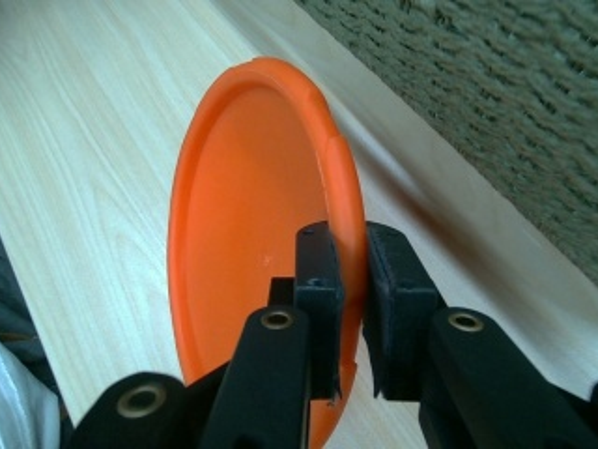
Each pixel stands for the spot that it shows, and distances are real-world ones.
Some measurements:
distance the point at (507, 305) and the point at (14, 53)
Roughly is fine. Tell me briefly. They're about 39 cm apart.
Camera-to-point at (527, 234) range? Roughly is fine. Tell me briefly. Roughly 19 cm.
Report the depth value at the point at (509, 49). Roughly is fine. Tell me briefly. 14 cm, roughly.
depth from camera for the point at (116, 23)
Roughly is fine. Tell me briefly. 31 cm, roughly.
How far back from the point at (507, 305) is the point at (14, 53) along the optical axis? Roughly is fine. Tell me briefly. Something like 14 cm.
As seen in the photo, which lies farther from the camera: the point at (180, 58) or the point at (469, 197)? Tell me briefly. the point at (180, 58)
